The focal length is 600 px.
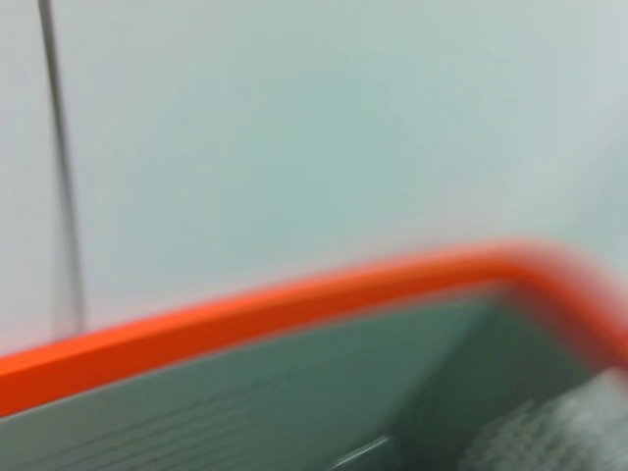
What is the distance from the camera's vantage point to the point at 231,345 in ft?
0.904

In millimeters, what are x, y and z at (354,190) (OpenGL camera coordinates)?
(22, 22, -274)

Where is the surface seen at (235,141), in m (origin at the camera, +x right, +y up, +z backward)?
(-0.027, 0.036, -0.224)

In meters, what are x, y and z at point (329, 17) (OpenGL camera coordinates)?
(0.008, 0.079, -0.214)

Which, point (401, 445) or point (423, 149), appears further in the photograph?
point (401, 445)

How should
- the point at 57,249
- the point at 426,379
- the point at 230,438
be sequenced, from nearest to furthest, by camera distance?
1. the point at 57,249
2. the point at 230,438
3. the point at 426,379

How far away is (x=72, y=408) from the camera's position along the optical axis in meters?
0.248

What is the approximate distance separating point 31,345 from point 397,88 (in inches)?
7.02

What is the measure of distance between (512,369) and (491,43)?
19.3 centimetres

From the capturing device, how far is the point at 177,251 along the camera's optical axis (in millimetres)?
240

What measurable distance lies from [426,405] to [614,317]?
0.413 ft

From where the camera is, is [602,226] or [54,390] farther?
[602,226]

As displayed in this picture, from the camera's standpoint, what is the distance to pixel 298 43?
214 millimetres

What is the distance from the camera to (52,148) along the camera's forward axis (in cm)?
19.1

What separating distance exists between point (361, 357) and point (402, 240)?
69 mm

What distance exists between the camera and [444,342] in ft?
1.167

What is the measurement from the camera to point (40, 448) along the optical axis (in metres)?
0.252

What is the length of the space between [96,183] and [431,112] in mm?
148

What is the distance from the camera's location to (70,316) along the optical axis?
233 millimetres

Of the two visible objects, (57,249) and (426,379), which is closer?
(57,249)

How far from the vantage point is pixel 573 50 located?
11.69 inches

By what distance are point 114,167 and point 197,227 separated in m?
0.045

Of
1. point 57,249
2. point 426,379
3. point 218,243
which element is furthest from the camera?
point 426,379
